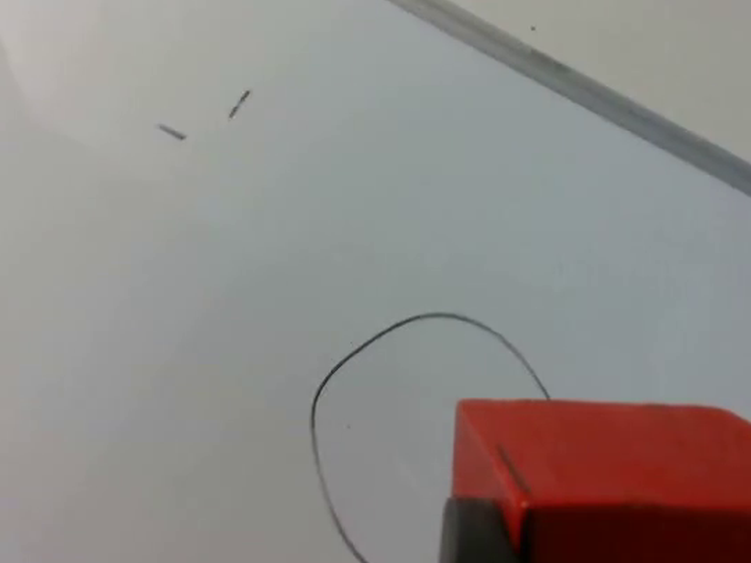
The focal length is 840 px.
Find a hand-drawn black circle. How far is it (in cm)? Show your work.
Pixel: (374, 435)
Edge pixels: (350, 549), (471, 319)
Size in pixels = sqrt((471 - 350)**2 + (549 - 319)**2) = 260 px
Actual size ~ 11.2 cm
Depth = focal length * actual size / size in pixels = 840 * 11.2 / 260 = 36.2 cm
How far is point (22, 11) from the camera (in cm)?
40.5
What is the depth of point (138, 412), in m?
0.342
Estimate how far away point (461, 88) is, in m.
0.417
